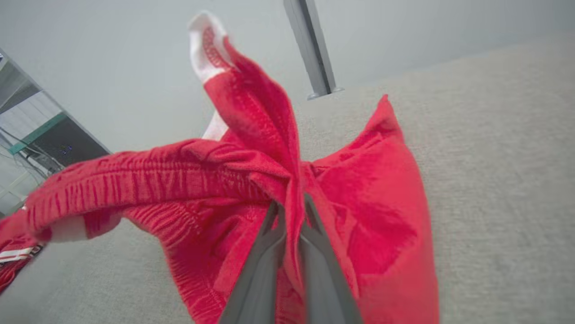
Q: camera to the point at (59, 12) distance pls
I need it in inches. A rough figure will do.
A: about 24 inches
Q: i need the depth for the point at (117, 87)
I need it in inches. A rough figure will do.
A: about 30 inches
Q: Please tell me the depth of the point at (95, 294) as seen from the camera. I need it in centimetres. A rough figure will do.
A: about 21 centimetres
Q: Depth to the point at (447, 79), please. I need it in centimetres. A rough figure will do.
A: about 24 centimetres
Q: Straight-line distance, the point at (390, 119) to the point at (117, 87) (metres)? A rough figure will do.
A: about 0.95 metres
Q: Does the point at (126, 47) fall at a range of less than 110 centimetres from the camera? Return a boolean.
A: true
